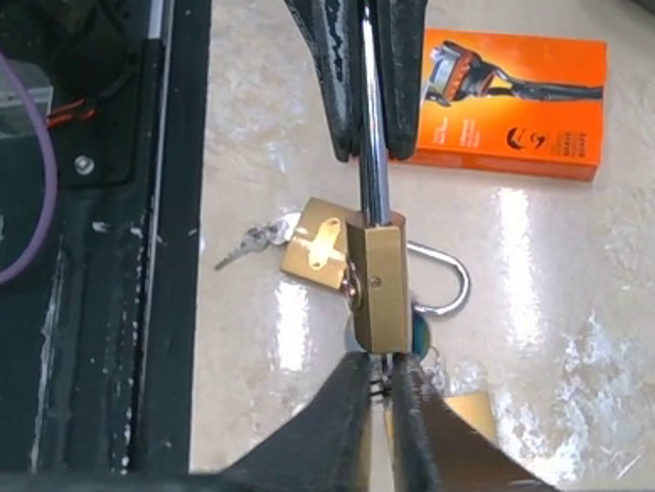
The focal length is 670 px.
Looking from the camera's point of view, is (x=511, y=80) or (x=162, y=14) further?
(x=162, y=14)

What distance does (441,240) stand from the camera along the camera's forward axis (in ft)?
1.494

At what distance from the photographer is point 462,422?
98 mm

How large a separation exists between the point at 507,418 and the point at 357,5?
1.104 feet

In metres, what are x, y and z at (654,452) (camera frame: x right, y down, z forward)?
(0.199, 0.126, 0.380)

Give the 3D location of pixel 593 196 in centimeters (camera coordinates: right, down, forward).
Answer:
(18.4, -3.5, 44.7)

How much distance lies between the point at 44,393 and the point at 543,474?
0.334 meters

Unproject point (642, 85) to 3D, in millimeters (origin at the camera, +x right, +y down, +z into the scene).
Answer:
(230, -118, 470)

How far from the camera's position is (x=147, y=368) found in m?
0.462

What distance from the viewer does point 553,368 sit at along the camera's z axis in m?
0.410

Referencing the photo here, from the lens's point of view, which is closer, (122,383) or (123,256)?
(122,383)

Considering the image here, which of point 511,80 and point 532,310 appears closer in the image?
point 532,310

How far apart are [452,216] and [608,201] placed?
4.26 inches

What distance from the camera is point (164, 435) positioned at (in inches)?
17.42

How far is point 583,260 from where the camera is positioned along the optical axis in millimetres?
432

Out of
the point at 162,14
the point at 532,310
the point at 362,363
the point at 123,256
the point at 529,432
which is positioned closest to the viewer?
the point at 362,363

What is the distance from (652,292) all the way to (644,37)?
0.656ft

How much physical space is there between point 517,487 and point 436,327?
1.199 ft

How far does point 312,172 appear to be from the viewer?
492mm

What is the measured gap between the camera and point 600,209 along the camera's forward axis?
0.442 meters

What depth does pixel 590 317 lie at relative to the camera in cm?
41.7

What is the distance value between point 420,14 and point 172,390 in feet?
1.240

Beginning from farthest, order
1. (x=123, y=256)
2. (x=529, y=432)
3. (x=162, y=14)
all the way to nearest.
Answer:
(x=162, y=14) → (x=123, y=256) → (x=529, y=432)
